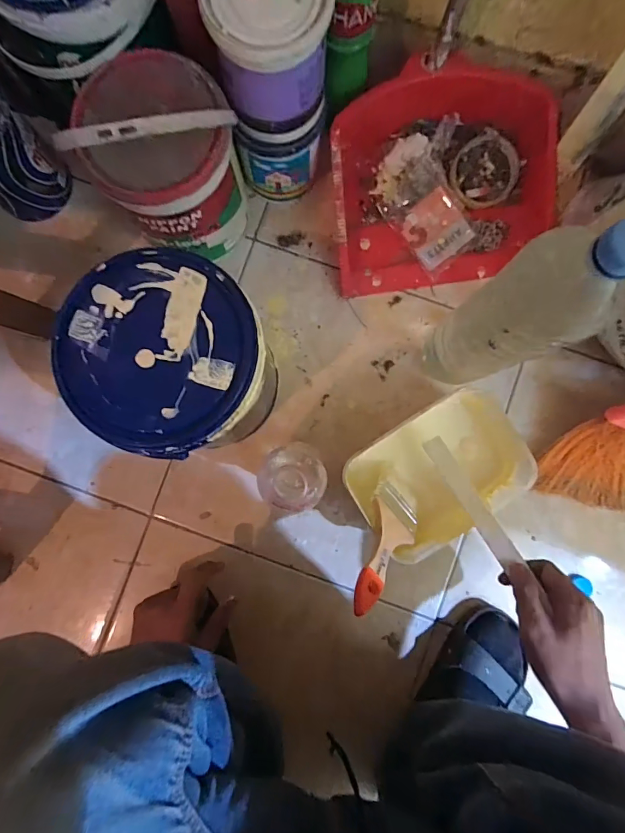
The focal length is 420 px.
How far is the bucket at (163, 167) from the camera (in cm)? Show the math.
Endpoints: (87, 80), (242, 236)
True span ≈ 23.7 cm
Apparent span = √((242 − 87)² + (236 − 80)²) = 220 px
Distance = focal length × true span ÷ apparent span = 420 × 23.7 ÷ 220 = 45.2 cm
